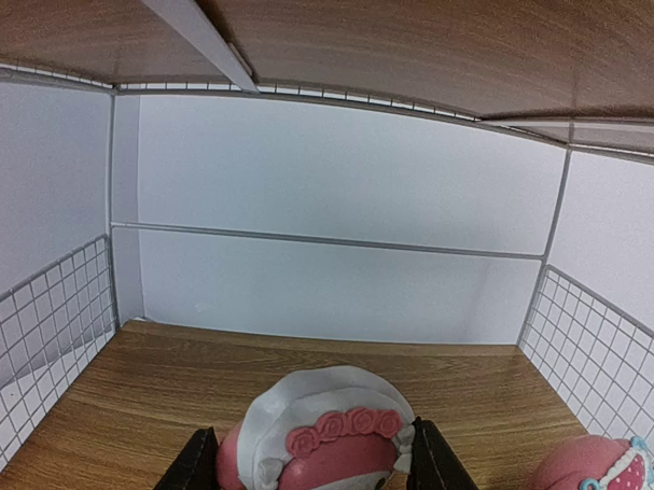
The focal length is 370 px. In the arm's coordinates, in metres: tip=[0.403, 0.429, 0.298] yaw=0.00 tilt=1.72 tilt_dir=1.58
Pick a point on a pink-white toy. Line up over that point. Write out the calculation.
Pink-white toy: pixel (317, 436)
Spot straight below the gripper: (308, 447)
Error right in the image ≈ 0.000 m
Error up in the image ≈ -0.014 m (measured parallel to the ground, though from here the point appears above the landing spot)
Image right, in the arm's axes = (cos(yaw), sin(yaw)) = (cos(0.00), sin(0.00)) = (1.000, 0.000)
Image up, in the arm's axes = (-sin(yaw), cos(yaw)) = (0.000, 1.000)
Move = error right × image right + error up × image up = 0.000 × (1.000, 0.000) + (-0.014) × (0.000, 1.000) = (0.000, -0.014) m
Goal = tip + move = (0.403, 0.429) + (0.000, -0.014) = (0.403, 0.415) m
Length of the move = √(0.000² + (-0.014)²) = 0.014 m
Lined up already (within 0.02 m)? 0.014 < 0.02, so yes
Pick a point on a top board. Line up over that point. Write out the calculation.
Top board: pixel (404, 54)
Spot straight below the gripper: (308, 447)
Error right in the image ≈ 0.019 m
Error up in the image ≈ 0.036 m
Image right, in the arm's axes = (cos(yaw), sin(yaw)) = (cos(0.00), sin(0.00)) = (1.000, 0.000)
Image up, in the arm's axes = (-sin(yaw), cos(yaw)) = (0.000, 1.000)
Move = error right × image right + error up × image up = 0.019 × (1.000, 0.000) + 0.036 × (0.000, 1.000) = (0.019, 0.036) m
Goal = tip + move = (0.403, 0.429) + (0.019, 0.036) = (0.422, 0.465) m
Length of the move = √(0.019² + 0.036²) = 0.041 m
Lined up already (within 0.02 m)? 0.041 ≥ 0.02, so no
